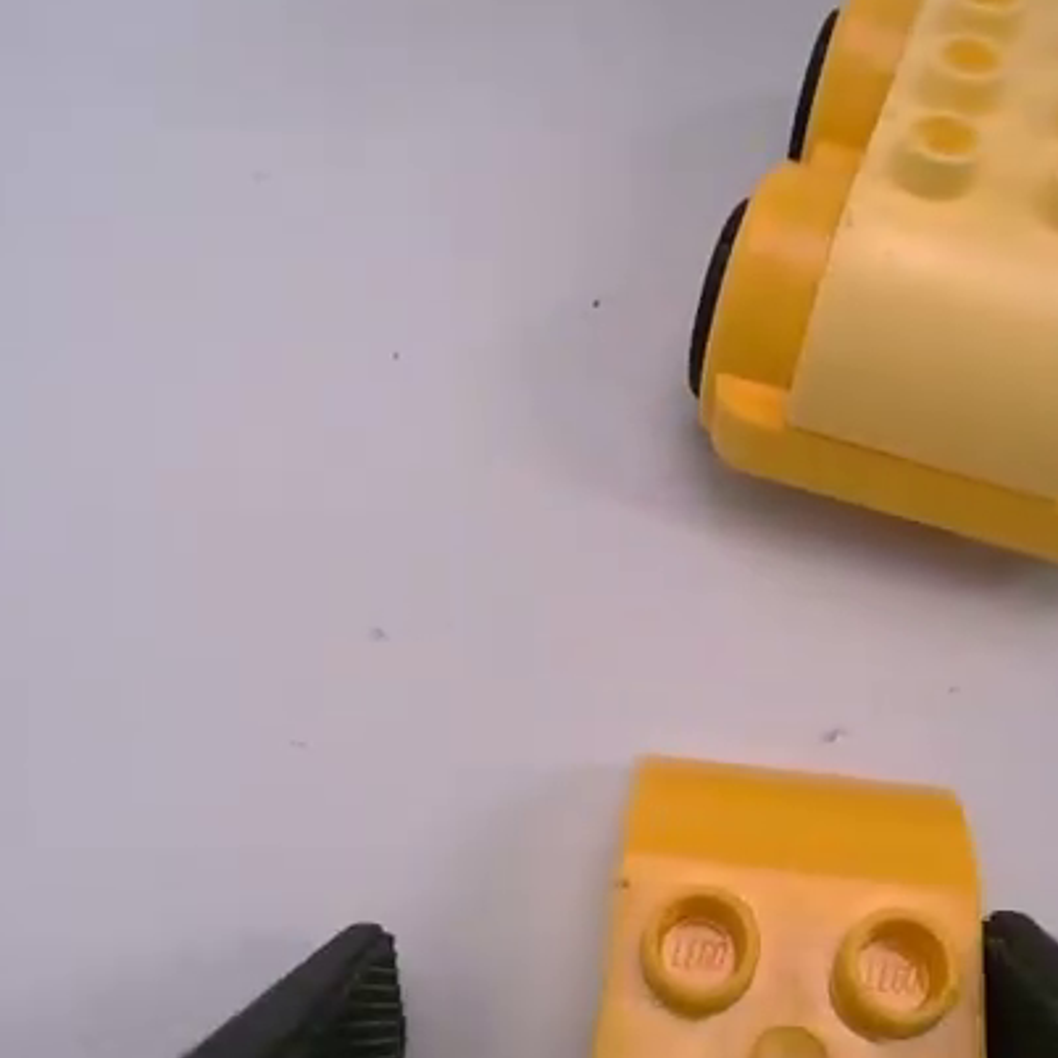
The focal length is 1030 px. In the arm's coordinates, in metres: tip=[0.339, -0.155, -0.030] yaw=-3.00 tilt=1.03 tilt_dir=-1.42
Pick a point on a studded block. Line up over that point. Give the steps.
Studded block: pixel (793, 993)
Where the gripper would land: (688, 977)
Offset right in the image ≈ 0.008 m
Offset up in the image ≈ -0.004 m
Image right, in the arm's axes = (cos(yaw), sin(yaw)) = (cos(-3.00), sin(-3.00)) = (-0.990, -0.141)
Image up, in the arm's axes = (-sin(yaw), cos(yaw)) = (0.141, -0.990)
Move = offset right × image right + offset up × image up = 0.008 × (-0.990, -0.141) + (-0.004) × (0.141, -0.990) = (-0.008, 0.003) m
New position = tip + move = (0.339, -0.155) + (-0.008, 0.003) = (0.331, -0.152) m
Distance to move = √((-0.008)² + 0.003²) = 0.009 m
Lined up already (within 0.02 m)? 0.009 < 0.02, so yes
